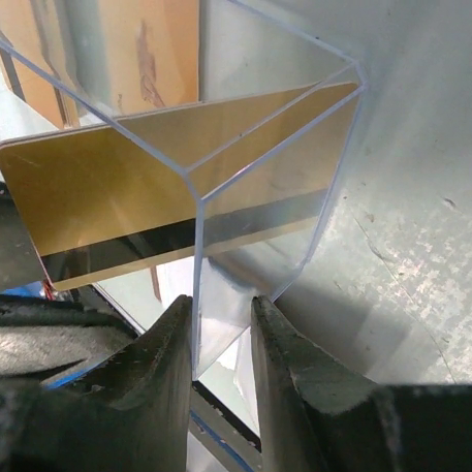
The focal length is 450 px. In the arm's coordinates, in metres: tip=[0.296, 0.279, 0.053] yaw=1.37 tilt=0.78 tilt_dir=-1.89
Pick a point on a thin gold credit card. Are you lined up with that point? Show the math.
Thin gold credit card: at (106, 206)
Where the gripper would land if lowered vertically: (293, 243)
Error right in the image: about -0.018 m
Error up in the image: about 0.045 m
Image right, in the arm's axes = (cos(yaw), sin(yaw)) = (cos(1.37), sin(1.37)) = (0.199, 0.980)
Image up, in the arm's axes = (-sin(yaw), cos(yaw)) = (-0.980, 0.199)
Move = error right * image right + error up * image up = -0.018 * (0.199, 0.980) + 0.045 * (-0.980, 0.199) = (-0.048, -0.009) m
New position = tip + move = (0.296, 0.279) + (-0.048, -0.009) = (0.248, 0.270) m
Distance to move = sqrt((-0.048)^2 + (-0.009)^2) = 0.049 m
Lined up (within 0.02 m)? 0.049 >= 0.02, so no
